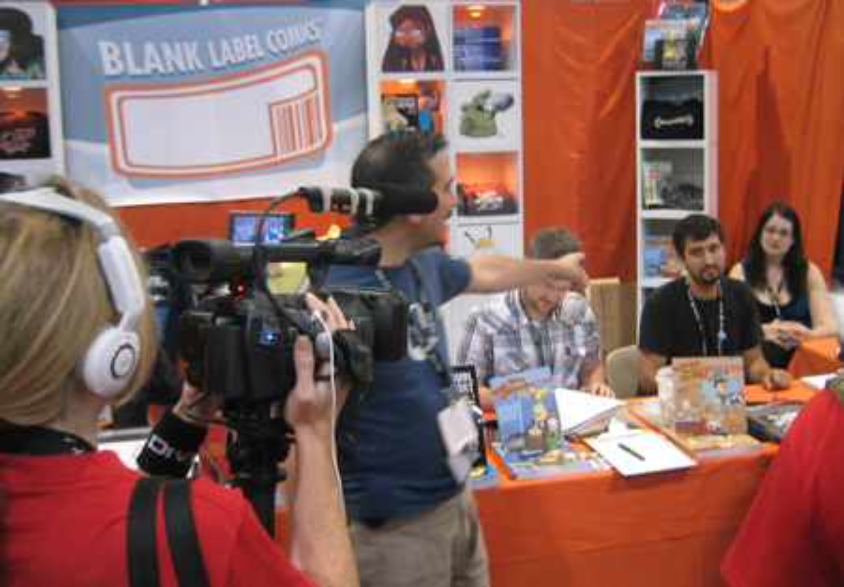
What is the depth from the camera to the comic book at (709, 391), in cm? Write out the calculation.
Edges: (711, 356), (711, 434)
Real size across the line of sight ≈ 23.6 cm
Size in pixels = 434 − 356 = 78 px
Focal length ≈ 770 px
Depth = focal length × real size ÷ size in pixels = 770 × 23.6 ÷ 78 = 233.0 cm
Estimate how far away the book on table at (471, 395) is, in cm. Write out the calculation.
Edges: (463, 365), (483, 468)
Real size across the line of sight ≈ 31.3 cm
Size in pixels = √((483 − 463)² + (468 − 365)²) = 105 px
Depth = focal length × real size ÷ size in pixels = 770 × 31.3 ÷ 105 = 229.5 cm
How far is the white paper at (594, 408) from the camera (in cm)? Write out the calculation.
Edges: (556, 404), (625, 404)
Real size across the line of sight ≈ 22.1 cm
Size in pixels = 625 − 556 = 69 px
Depth = focal length × real size ÷ size in pixels = 770 × 22.1 ÷ 69 = 246.6 cm
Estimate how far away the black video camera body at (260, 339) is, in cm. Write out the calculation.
Edges: (178, 336), (406, 336)
Real size across the line of sight ≈ 28.3 cm
Size in pixels = 406 − 178 = 228 px
Depth = focal length × real size ÷ size in pixels = 770 × 28.3 ÷ 228 = 95.6 cm
